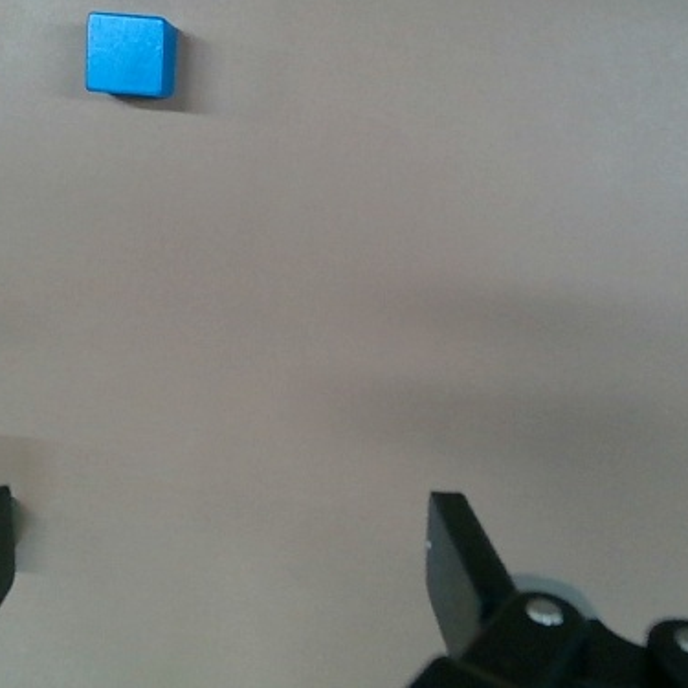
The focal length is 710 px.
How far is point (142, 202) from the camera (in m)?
0.52
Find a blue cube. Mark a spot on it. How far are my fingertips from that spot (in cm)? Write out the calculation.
Where the fingertips would meet: at (227, 509), depth ≈ 16.4 cm
Blue cube: at (131, 54), depth ≈ 44.9 cm
Forward = object depth - fingertip depth = 44.9 - 16.4 = 28.5 cm
Right of the fingertips ≈ -8.0 cm
Down from the fingertips ≈ -18.4 cm
Straight-line distance = √(forward² + right² + down²) = √(28.5² + (-8.0)² + (-18.4)²) = 34.9 cm
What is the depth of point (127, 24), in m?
0.45
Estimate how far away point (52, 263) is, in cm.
52.7
